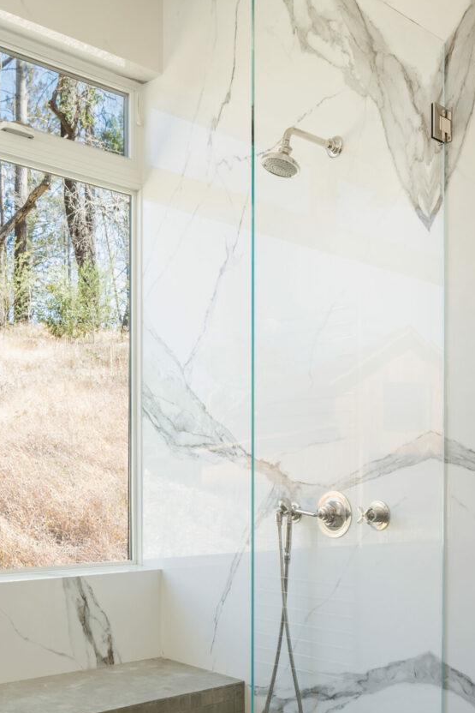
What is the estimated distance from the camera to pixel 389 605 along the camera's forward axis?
6.56ft

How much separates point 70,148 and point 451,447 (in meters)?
1.82

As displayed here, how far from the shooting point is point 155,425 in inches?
126

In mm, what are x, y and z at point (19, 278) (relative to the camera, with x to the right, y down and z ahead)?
(-769, -272, 2990)

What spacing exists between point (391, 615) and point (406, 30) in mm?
1495

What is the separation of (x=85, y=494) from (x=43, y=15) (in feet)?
5.57

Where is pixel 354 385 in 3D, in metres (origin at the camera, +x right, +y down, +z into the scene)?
(0.28, 0.07, 1.97)

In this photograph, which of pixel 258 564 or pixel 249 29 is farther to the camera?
pixel 249 29

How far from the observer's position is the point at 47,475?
2.98 metres

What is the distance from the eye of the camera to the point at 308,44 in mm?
1869

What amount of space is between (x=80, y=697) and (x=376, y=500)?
117 cm

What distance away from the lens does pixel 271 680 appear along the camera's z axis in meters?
1.74

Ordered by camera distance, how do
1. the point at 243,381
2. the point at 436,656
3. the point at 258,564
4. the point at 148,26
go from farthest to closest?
the point at 148,26
the point at 243,381
the point at 436,656
the point at 258,564

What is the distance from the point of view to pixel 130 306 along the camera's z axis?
3322mm

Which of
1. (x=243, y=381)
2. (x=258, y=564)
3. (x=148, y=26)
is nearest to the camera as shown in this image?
(x=258, y=564)

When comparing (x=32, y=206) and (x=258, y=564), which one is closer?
(x=258, y=564)

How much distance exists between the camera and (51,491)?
2.99 m

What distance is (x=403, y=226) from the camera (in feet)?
7.03

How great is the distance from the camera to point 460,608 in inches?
83.3

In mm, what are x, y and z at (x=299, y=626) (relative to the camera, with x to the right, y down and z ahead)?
(134, 576, 1766)

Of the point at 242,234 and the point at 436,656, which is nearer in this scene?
the point at 436,656

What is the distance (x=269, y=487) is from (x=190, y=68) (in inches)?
77.8

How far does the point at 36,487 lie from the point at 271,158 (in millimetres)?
1644
